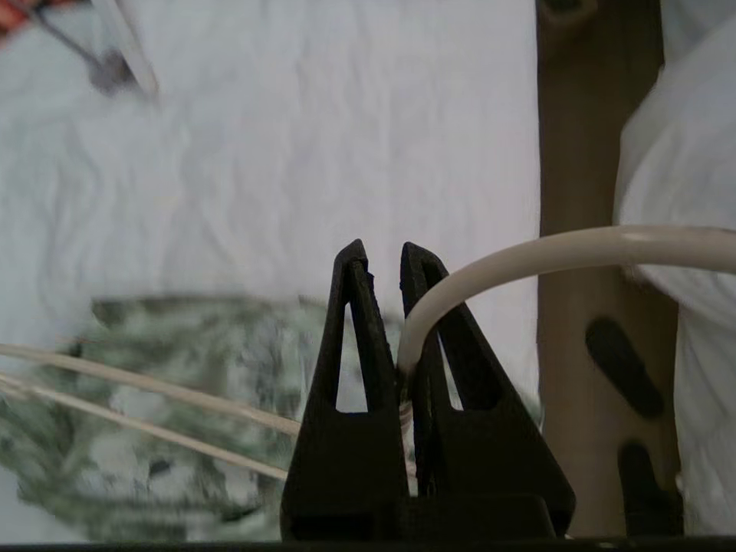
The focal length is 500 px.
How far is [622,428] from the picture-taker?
120.7 cm

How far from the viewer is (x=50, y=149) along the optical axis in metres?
0.547

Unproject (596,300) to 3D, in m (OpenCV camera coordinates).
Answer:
(0.582, 0.063, 1.286)

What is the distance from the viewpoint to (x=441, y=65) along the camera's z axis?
0.684 m

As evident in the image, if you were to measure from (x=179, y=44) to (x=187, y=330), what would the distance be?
375mm

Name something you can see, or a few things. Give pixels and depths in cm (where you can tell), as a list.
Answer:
- shirt [182,430]: 43.7 cm
- hook [588,245]

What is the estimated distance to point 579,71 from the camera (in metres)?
1.489

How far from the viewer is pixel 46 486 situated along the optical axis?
42.1cm

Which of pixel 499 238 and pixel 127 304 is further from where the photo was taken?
pixel 499 238

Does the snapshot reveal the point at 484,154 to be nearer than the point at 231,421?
No

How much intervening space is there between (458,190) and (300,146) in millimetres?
205

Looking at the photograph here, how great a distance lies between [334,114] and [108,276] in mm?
330

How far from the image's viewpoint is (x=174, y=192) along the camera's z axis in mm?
560

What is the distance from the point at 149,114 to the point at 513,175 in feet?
1.523

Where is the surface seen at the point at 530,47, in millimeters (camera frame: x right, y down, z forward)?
(241, -341, 745)

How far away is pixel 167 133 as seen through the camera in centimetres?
57.9

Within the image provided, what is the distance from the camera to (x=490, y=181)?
649 millimetres
